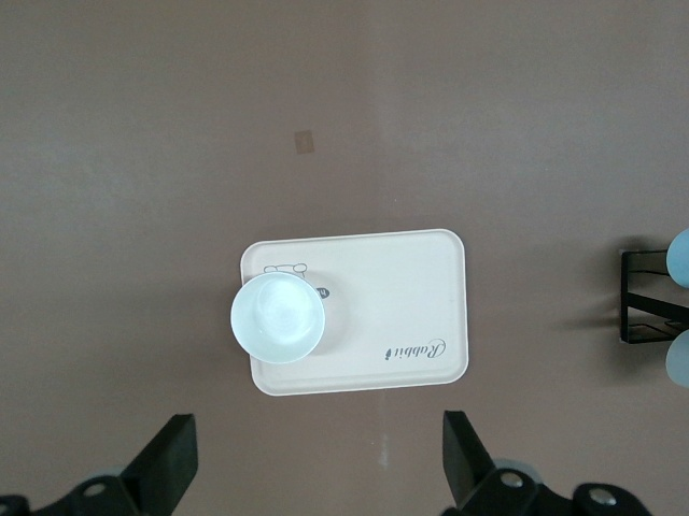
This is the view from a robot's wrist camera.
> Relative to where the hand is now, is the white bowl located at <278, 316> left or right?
left
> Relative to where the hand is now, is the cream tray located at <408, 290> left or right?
right
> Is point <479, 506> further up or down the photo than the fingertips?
down
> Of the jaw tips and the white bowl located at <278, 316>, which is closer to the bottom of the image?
the jaw tips
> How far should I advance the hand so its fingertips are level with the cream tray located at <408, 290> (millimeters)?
417 mm
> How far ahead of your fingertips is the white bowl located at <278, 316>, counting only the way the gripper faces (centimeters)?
40.2 cm
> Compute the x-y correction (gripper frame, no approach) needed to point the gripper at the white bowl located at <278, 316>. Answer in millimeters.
left: 85 mm; down: 47 mm
